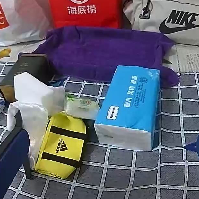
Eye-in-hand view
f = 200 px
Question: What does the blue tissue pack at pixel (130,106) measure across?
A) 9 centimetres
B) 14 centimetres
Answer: A)

